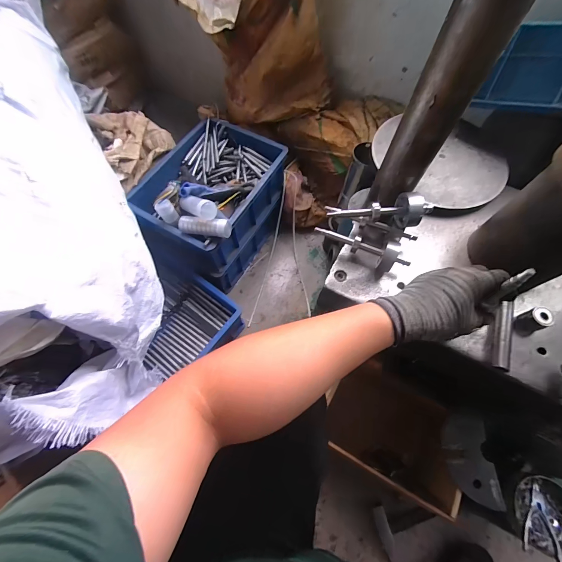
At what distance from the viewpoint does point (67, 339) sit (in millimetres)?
591

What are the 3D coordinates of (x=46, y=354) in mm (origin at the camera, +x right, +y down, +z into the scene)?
(-475, 149, 566)

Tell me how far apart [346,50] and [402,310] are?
0.919 metres

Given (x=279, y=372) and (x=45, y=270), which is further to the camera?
(x=45, y=270)

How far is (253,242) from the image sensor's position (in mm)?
949

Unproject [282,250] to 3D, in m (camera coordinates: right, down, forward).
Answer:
(0.005, -0.110, 1.007)

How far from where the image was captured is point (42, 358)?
560 mm

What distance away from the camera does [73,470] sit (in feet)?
0.627

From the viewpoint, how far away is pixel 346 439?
75.6cm

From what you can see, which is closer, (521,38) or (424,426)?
(521,38)

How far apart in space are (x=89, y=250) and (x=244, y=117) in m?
0.647

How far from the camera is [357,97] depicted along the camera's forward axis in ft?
3.044

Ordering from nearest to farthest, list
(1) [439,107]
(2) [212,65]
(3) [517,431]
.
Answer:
(1) [439,107], (3) [517,431], (2) [212,65]

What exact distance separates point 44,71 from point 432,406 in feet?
3.975

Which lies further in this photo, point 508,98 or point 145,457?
point 508,98

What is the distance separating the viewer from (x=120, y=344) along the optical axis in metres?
0.535

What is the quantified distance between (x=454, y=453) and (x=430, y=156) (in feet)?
1.918

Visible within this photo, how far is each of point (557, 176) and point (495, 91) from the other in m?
0.321

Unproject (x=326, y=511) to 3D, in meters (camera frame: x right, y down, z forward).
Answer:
(0.115, 0.588, 0.711)

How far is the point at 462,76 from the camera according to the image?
0.292m

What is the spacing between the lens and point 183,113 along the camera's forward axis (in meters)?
1.414

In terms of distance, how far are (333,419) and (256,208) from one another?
0.647 m

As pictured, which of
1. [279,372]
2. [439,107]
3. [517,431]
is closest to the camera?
[279,372]
